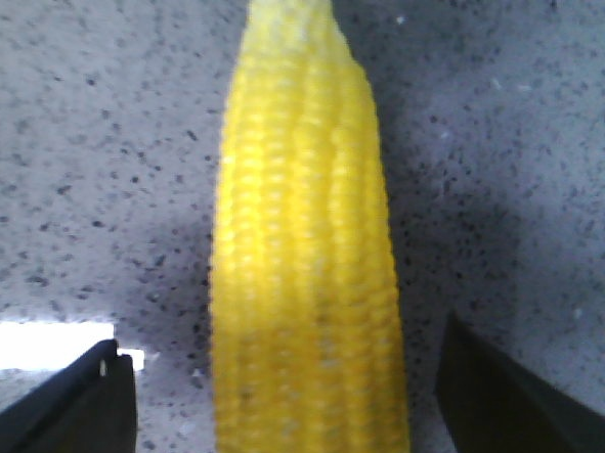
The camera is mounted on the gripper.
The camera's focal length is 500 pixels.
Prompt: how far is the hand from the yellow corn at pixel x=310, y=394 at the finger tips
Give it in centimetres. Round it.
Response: 1 centimetre

